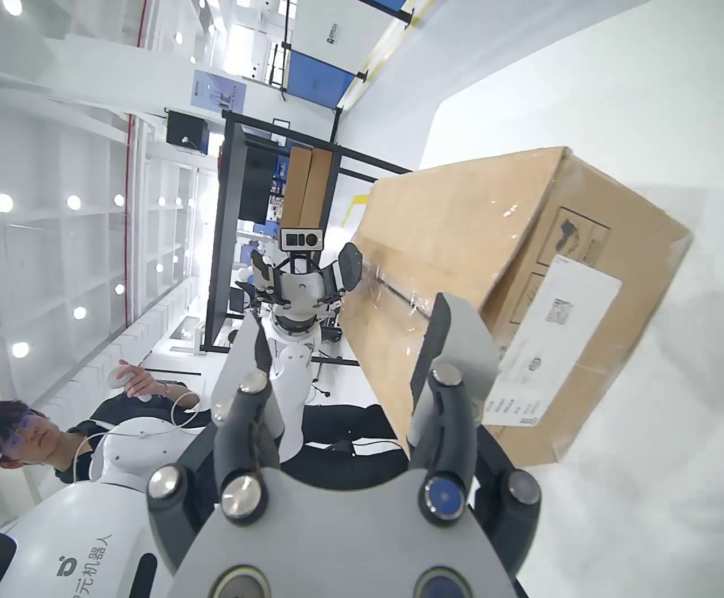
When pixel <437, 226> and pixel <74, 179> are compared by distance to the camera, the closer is pixel <437, 226>.
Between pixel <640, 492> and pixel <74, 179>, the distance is 5.114 m.
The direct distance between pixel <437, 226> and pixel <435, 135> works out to 0.482 m.
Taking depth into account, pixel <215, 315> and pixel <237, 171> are 0.483 m apart.
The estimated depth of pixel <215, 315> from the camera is 0.911 m.
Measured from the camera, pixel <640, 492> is 0.201 m away.
